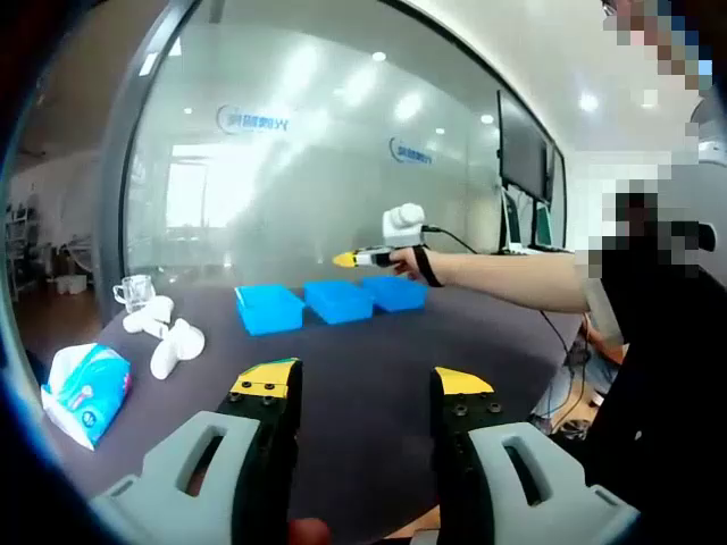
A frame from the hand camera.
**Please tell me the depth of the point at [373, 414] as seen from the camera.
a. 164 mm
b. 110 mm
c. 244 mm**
c

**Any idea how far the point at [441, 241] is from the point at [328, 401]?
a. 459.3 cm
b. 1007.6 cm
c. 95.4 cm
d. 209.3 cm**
c

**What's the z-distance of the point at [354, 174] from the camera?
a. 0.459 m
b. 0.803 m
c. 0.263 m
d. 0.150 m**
b

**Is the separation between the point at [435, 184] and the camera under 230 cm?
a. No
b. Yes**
b

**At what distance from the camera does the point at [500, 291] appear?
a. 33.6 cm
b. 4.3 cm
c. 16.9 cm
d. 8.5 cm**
a

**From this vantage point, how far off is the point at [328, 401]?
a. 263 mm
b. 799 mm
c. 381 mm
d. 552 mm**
a

